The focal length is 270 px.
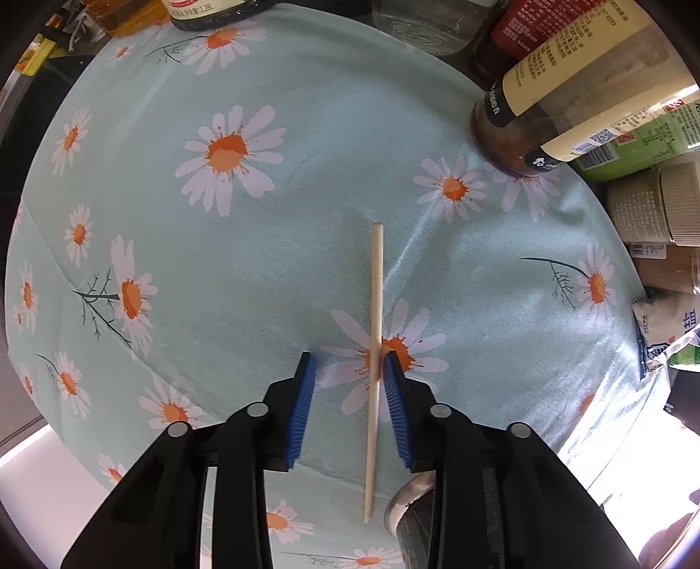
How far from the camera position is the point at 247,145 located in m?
0.11

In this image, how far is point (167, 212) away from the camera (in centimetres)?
11.0

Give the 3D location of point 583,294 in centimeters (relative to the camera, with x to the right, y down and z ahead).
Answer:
(14.9, 0.1, 12.6)

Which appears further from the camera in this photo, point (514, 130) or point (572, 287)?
point (572, 287)

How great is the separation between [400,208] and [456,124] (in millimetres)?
58

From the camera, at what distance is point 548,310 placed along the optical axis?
0.413ft

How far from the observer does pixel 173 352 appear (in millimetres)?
119

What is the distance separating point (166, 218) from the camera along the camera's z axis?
0.11 meters

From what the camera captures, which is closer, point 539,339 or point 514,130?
point 514,130

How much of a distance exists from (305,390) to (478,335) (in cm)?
8.8

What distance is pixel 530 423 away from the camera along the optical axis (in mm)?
136

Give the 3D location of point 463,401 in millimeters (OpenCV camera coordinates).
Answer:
(60, 59, 129)

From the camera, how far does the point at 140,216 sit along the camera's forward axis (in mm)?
109

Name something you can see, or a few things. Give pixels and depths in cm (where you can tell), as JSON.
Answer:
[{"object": "dark bottle", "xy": [205, 11]}, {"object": "single chopstick", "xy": [376, 350], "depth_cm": 12.3}, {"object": "daisy-print tablecloth", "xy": [262, 272], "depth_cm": 11.7}]

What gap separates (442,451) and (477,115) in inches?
5.90

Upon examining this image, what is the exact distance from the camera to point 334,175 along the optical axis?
11.3cm

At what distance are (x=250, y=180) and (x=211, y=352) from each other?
0.278 ft
